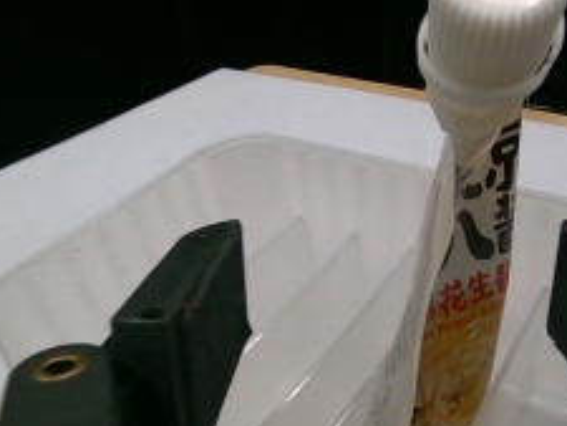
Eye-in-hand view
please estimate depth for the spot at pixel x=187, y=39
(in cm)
137.7 cm.

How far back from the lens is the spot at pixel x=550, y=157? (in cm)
35.9 cm.

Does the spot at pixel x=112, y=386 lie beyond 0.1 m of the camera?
No.

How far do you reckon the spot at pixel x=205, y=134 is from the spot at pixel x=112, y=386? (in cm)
41.8 cm.

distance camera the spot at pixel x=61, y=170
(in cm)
46.0 cm.

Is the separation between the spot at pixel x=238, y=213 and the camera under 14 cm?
No.

